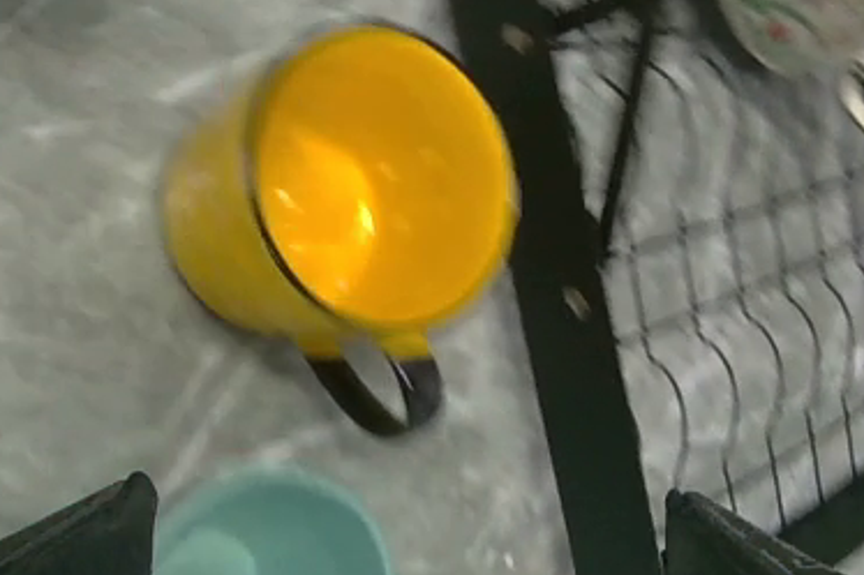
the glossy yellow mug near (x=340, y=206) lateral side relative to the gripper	left
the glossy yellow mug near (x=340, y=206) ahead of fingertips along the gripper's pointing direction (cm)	17.9
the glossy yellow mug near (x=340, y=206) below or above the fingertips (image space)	above
